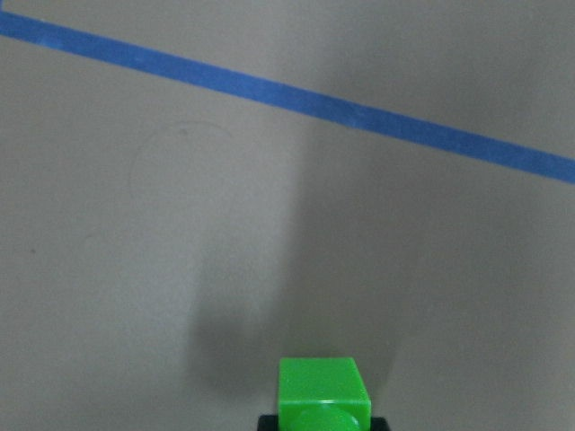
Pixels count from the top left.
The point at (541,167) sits 18 cm from the camera.
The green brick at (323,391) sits 14 cm from the camera.
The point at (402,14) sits 18 cm from the camera.
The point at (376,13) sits 18 cm from the camera.
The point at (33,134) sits 17 cm from the camera.
